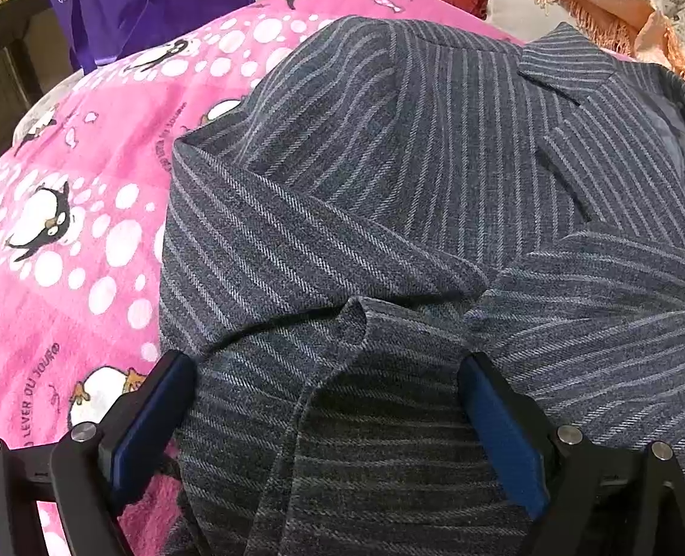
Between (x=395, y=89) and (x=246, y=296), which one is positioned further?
(x=395, y=89)

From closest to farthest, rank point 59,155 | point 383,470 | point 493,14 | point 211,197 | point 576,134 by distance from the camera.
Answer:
point 383,470
point 211,197
point 576,134
point 59,155
point 493,14

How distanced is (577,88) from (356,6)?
0.139 m

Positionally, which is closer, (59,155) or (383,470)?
(383,470)

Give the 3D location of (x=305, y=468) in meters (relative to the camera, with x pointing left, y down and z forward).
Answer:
(0.009, 0.047, 0.082)

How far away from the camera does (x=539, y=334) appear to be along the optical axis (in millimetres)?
102

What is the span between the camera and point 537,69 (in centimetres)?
14.7

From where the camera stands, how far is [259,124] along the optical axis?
12.7 cm

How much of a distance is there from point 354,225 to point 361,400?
0.159ft

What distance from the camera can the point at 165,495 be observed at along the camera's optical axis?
0.284 ft

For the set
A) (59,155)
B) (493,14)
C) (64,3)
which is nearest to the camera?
(59,155)

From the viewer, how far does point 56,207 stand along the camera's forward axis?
14.1 centimetres

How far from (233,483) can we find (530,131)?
167mm

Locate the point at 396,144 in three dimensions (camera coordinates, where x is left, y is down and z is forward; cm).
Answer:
(-1.9, -4.6, 12.1)

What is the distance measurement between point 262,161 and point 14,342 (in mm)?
127

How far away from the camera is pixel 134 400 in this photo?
79 millimetres

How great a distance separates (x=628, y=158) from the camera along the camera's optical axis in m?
0.121

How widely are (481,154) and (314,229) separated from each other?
7.4 centimetres

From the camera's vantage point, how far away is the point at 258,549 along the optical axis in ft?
0.244

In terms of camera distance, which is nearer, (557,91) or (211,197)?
(211,197)

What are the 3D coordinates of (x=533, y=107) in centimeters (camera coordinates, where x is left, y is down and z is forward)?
(-8.7, -7.5, 13.8)

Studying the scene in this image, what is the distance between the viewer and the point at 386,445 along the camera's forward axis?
8.8 cm

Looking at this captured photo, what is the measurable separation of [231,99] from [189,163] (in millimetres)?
76
